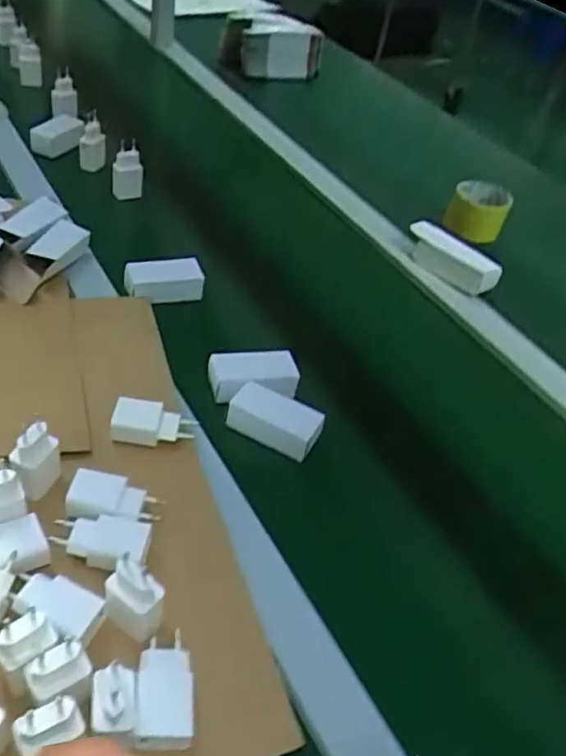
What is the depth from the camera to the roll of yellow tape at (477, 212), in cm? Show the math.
Edges: (494, 184), (467, 243)
Physical size parallel to the image plane ≈ 9.8 cm
Size in the image = sqrt((494 - 467)^2 + (243 - 184)^2) = 65 px
Focal length ≈ 650 px
Depth = focal length * physical size / size in the image = 650 * 9.8 / 65 = 98.0 cm
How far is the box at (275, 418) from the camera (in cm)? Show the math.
Edges: (231, 399), (316, 441)
Physical size parallel to the image plane ≈ 9.7 cm
Size in the image = sqrt((316 - 231)^2 + (441 - 399)^2) = 95 px
Depth = focal length * physical size / size in the image = 650 * 9.7 / 95 = 66.4 cm
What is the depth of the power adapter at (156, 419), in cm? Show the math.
Edges: (111, 418), (192, 430)
Physical size parallel to the image plane ≈ 8.0 cm
Size in the image = sqrt((192 - 111)^2 + (430 - 418)^2) = 82 px
Depth = focal length * physical size / size in the image = 650 * 8.0 / 82 = 63.4 cm
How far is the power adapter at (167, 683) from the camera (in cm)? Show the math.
Edges: (176, 630), (176, 749)
Physical size parallel to the image plane ≈ 8.3 cm
Size in the image = 749 - 630 = 119 px
Depth = focal length * physical size / size in the image = 650 * 8.3 / 119 = 45.3 cm
